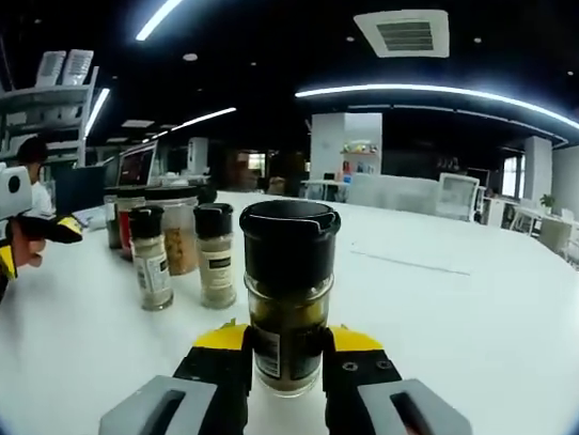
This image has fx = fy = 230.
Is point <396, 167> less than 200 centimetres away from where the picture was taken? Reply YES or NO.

NO

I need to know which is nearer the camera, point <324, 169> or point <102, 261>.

point <102, 261>

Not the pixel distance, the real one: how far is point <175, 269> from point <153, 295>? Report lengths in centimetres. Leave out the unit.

9.6

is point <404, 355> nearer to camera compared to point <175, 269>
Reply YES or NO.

YES

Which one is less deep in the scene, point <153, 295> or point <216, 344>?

point <216, 344>

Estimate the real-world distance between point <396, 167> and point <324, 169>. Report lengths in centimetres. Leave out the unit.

173.8

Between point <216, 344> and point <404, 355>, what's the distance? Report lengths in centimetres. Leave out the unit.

16.3

